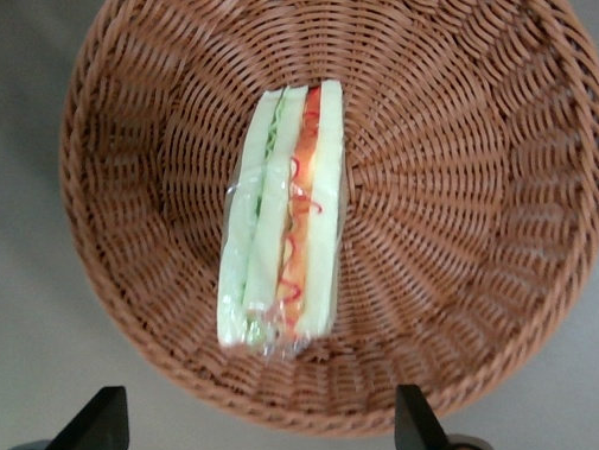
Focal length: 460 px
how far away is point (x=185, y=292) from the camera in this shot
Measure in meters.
0.303 meters.

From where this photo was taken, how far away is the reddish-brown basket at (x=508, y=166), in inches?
It's roughly 10.5 inches from the lens.

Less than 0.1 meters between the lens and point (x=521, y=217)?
No.

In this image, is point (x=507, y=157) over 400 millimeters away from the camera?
No.

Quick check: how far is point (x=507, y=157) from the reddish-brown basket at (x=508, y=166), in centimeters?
It comes to 0.6 centimeters.

